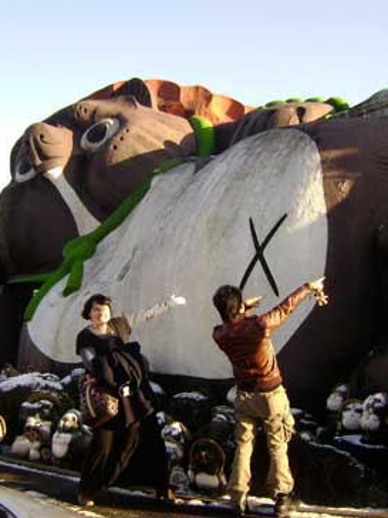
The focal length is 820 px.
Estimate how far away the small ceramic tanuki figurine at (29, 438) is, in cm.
570.3
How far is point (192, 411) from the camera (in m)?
5.586
